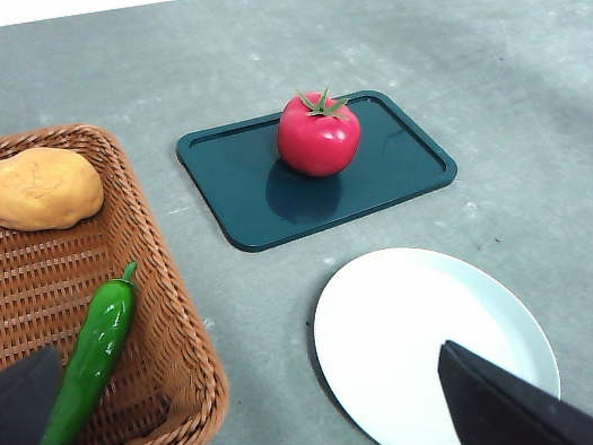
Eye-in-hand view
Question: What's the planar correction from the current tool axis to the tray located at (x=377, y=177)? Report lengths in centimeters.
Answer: Go 13.1 cm to the right and 6.1 cm down.

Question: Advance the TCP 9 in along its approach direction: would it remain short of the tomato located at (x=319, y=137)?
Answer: yes

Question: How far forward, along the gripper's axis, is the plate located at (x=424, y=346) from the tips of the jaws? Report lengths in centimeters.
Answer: 24.8 cm from the fingertips.

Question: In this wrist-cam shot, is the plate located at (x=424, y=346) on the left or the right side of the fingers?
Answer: Should be right.

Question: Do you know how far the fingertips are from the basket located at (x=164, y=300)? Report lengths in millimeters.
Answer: 241 mm away.

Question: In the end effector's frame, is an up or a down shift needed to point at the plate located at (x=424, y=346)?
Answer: It's down in the gripper's frame.

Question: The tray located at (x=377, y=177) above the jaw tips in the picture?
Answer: Yes.

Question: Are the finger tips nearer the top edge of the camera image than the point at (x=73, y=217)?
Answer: No.

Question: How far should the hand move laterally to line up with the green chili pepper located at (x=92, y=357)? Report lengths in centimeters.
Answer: Something like 10.6 cm to the left.

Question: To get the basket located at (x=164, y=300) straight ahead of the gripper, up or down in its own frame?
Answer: You'd move down.

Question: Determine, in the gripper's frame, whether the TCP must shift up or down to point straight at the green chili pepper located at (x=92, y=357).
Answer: The gripper should go down.

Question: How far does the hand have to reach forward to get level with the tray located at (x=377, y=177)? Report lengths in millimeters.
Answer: I'd say 418 mm.

